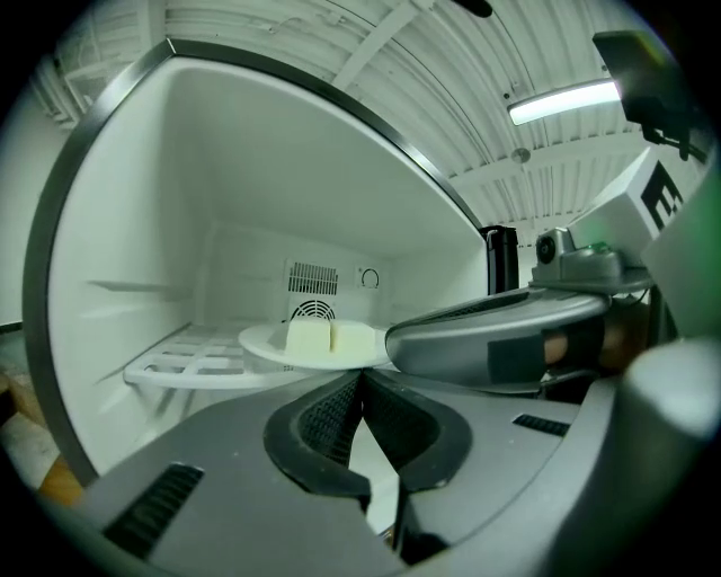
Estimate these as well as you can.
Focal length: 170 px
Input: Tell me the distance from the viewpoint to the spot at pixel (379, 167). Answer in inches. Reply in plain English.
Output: From where the picture was taken, the spot at pixel (379, 167) is about 4.7 in away.
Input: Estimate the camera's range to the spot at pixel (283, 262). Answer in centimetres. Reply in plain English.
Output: The camera is separated from the spot at pixel (283, 262) by 26.1 cm.
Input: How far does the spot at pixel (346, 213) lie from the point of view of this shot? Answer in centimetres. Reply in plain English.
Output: The camera sees the spot at pixel (346, 213) at a depth of 19.6 cm.
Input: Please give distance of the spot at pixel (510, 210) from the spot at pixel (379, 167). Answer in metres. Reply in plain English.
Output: The straight-line distance between the spot at pixel (510, 210) and the spot at pixel (379, 167) is 3.964 m.
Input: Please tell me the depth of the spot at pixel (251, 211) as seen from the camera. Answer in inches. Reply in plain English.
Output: The spot at pixel (251, 211) appears at a camera distance of 7.3 in.
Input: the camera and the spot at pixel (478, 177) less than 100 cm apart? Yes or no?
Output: No
